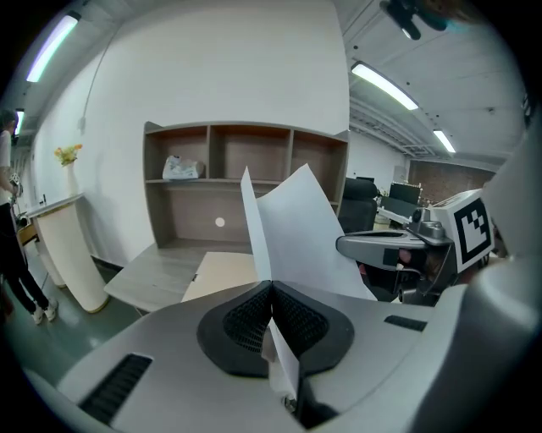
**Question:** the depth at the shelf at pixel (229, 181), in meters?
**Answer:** 0.463 metres

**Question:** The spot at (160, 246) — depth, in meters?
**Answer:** 0.533 metres

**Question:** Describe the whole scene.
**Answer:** A gripper in the foreground holds a folded white sheet in front of a desk with open wooden shelves against a white wall. A person stands at the far left near a stand with a vase of flowers, while the right side shows office chairs and a black-and-white square marker. Bright strip lights run along the ceiling.

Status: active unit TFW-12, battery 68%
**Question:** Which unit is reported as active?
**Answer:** TFW-12

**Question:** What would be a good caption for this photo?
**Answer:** A robotic gripper grasps a white sheet in a bright office.

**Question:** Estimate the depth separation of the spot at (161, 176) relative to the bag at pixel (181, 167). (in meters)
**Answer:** 0.068 metres

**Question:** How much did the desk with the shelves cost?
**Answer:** The photo doesn't show what the desk cost, so I can't tell.

